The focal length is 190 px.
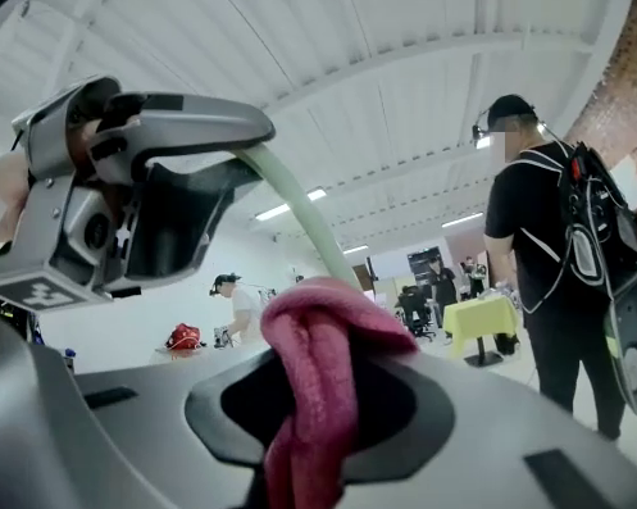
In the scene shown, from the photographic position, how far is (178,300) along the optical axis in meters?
2.188

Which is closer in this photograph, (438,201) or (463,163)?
(463,163)

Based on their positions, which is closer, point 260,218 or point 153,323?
point 153,323

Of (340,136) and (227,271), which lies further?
(227,271)

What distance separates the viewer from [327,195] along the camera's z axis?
319.5 cm

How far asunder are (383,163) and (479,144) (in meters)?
1.378

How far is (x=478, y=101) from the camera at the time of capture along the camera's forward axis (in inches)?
60.67

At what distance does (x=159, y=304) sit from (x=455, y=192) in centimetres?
582.0

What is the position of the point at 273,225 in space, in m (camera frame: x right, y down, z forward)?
(-1.003, -0.653, 4.212)

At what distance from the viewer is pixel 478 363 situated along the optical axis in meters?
1.697

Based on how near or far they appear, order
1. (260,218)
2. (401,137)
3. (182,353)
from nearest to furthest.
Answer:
(182,353) → (401,137) → (260,218)

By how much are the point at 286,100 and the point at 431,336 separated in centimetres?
464.3

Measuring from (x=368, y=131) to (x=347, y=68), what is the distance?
34.60 inches

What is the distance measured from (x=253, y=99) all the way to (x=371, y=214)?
3478 millimetres

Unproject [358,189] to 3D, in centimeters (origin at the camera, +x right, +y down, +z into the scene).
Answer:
(64.8, -106.1, 299.2)

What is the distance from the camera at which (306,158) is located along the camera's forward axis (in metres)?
2.426

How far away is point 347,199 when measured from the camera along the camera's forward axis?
357.2 cm

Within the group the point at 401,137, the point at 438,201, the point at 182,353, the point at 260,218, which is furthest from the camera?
the point at 438,201

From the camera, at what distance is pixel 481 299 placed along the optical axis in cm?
181.8

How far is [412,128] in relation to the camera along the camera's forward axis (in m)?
2.048

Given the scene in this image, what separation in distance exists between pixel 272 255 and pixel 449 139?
403.4 cm

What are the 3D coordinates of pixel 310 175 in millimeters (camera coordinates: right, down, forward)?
(-118, -1200, 2769)

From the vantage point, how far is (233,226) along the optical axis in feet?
11.454
